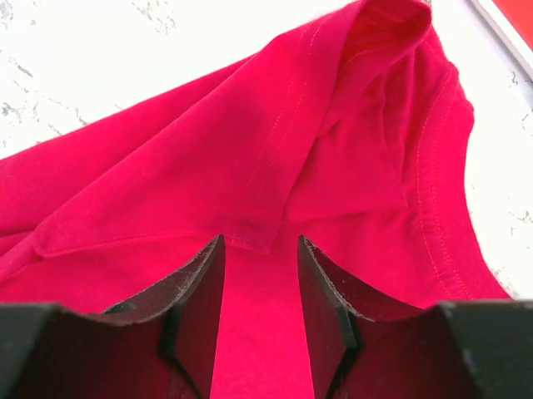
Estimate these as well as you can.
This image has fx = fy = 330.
> Left or right: which way must the jaws travel to line up with the cloth located at 328,137?
Right.
> Determine the axial distance between the fingertips and the cloth located at 328,137.
57 millimeters.
